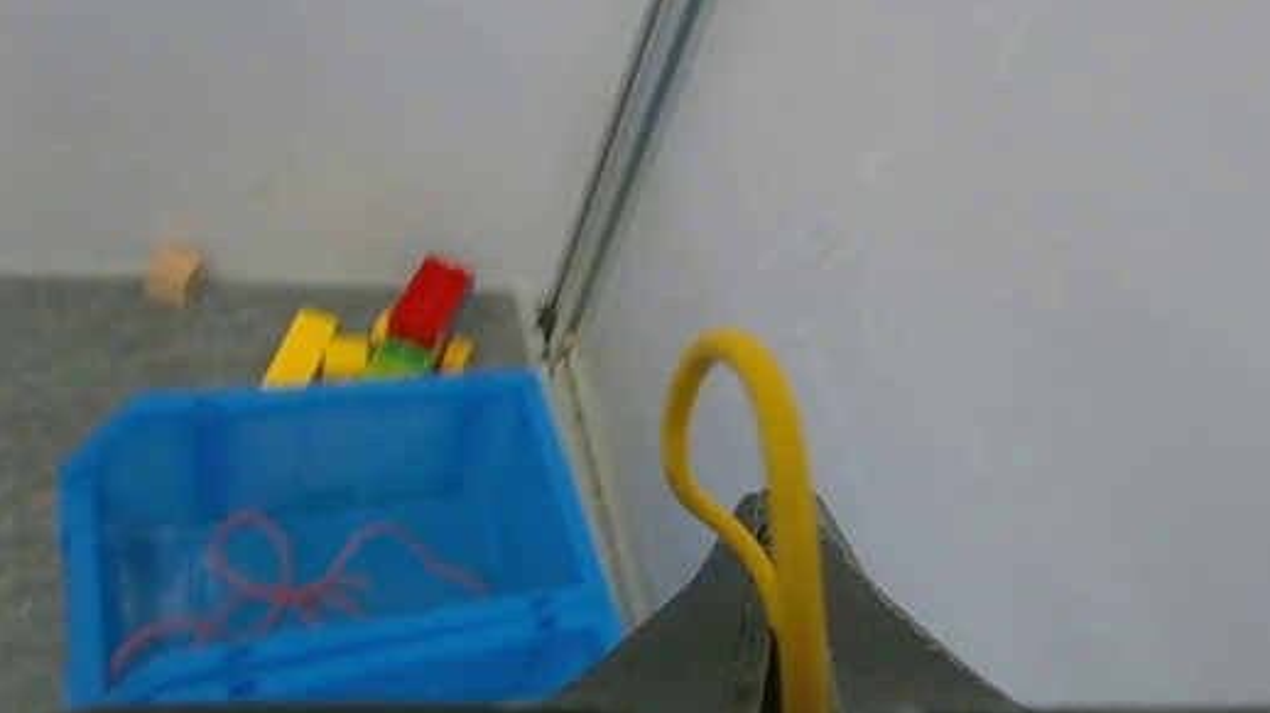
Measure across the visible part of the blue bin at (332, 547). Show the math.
True size: about 24.9 cm
Opposite edges: (66, 562), (587, 529)
Size in the image = sqrt((587 - 66)^2 + (562 - 529)^2) = 522 px
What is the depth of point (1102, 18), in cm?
36.8
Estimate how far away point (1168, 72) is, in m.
0.344
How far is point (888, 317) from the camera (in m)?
0.477
